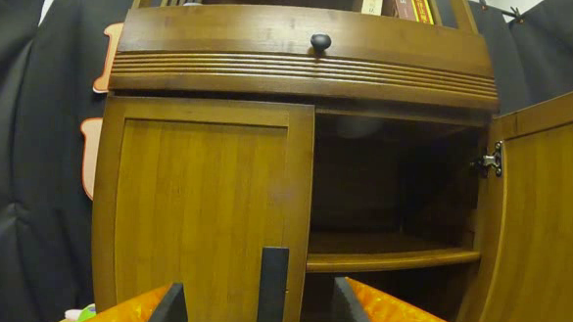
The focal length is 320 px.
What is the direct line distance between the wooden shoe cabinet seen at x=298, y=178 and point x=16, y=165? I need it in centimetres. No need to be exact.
It's about 92 cm.
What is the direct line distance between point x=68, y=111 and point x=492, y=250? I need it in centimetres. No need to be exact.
It's about 116 cm.
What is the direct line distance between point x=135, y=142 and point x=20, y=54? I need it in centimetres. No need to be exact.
It's about 87 cm.
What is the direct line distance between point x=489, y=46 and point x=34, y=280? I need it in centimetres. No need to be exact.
It's about 185 cm.
